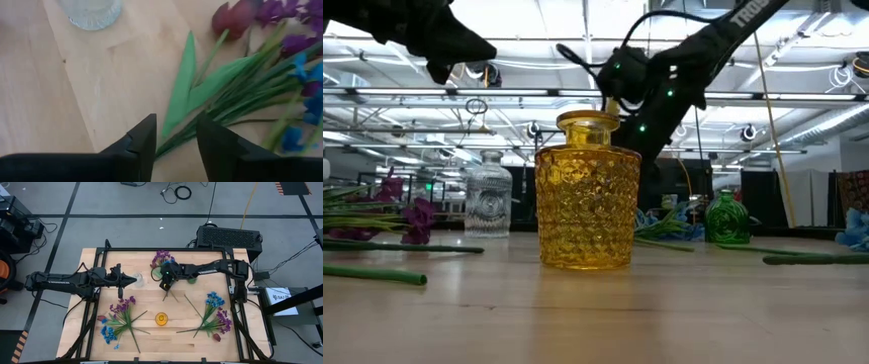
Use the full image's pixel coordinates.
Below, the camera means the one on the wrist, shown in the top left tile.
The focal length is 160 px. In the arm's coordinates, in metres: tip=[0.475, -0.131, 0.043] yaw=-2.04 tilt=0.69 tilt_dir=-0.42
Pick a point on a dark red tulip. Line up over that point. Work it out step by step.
Dark red tulip: pixel (233, 18)
Where the gripper would land: (176, 126)
Error right in the image ~ 0.055 m
Error up in the image ~ 0.095 m
Image right, in the arm's axes = (cos(yaw), sin(yaw)) = (cos(-2.04), sin(-2.04)) = (-0.452, -0.892)
Image up, in the arm's axes = (-sin(yaw), cos(yaw)) = (0.892, -0.452)
Move = error right * image right + error up * image up = 0.055 * (-0.452, -0.892) + 0.095 * (0.892, -0.452) = (0.060, -0.092) m
Goal = tip + move = (0.475, -0.131) + (0.060, -0.092) = (0.535, -0.223) m
Distance to move = sqrt(0.060**2 + (-0.092)**2) = 0.110 m
Lined up to begin with (within 0.02 m)? 0.110 >= 0.02, so no
